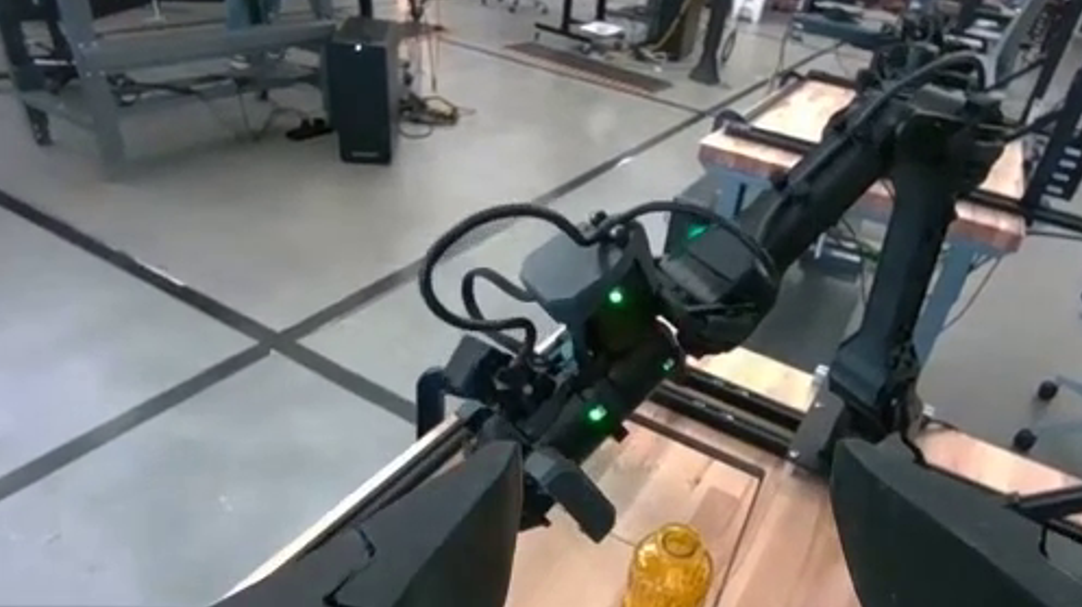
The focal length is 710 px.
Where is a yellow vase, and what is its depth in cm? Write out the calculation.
Pixel: (669, 573)
Opposite edges: (629, 578), (705, 597)
Apparent size = sqrt((705 - 629)^2 + (597 - 578)^2) = 78 px
True size ≈ 5.7 cm
Distance = focal length * true size / apparent size = 710 * 5.7 / 78 = 51.9 cm
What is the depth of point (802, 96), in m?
2.352
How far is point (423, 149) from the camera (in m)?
3.833
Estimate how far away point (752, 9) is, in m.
5.977
